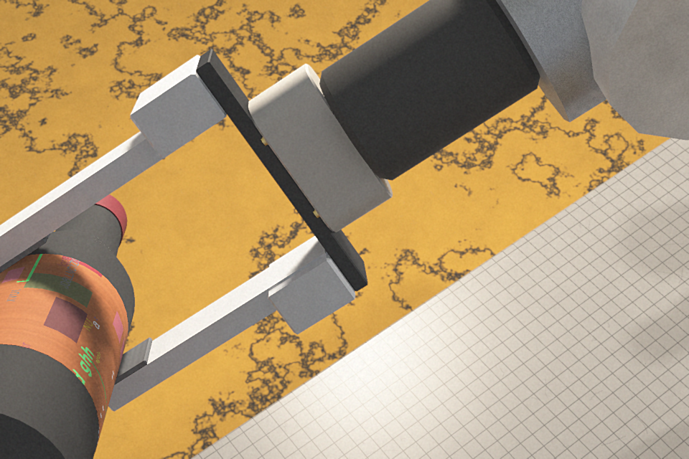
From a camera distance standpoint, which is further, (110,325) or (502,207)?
(502,207)

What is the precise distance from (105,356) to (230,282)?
51.78 inches

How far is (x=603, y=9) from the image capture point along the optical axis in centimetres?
34.5

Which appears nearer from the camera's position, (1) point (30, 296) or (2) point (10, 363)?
(2) point (10, 363)

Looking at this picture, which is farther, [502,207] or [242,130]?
[502,207]

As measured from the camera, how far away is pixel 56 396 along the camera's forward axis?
336 millimetres

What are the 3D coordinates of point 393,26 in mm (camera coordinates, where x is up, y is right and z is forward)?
(73, 18, 394)

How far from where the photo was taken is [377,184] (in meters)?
0.404

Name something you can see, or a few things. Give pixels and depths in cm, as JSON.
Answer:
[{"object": "bottle", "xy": [64, 337], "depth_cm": 36.7}]

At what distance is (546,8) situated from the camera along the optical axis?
356 mm

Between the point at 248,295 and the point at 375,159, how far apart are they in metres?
0.078

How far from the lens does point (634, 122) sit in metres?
0.375

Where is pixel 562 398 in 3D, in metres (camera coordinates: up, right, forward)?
(-0.127, 0.164, 0.824)

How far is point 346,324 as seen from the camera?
1.650 metres

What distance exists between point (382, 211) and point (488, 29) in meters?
1.406

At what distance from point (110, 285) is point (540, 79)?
0.594 ft

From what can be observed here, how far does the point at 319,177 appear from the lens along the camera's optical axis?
40.2 cm

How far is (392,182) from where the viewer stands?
5.962 ft
